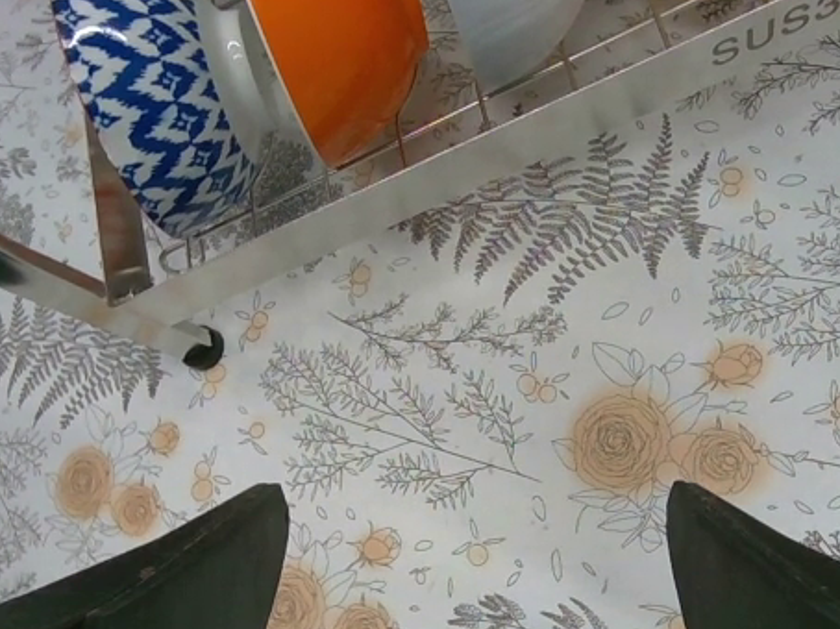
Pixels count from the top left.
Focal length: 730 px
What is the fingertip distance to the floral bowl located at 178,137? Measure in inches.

Around 8.2 inches, I'd say.

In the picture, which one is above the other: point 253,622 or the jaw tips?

In the picture, the jaw tips are above point 253,622.

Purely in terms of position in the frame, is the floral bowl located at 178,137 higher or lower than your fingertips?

In the frame, the floral bowl located at 178,137 appears higher than the fingertips.

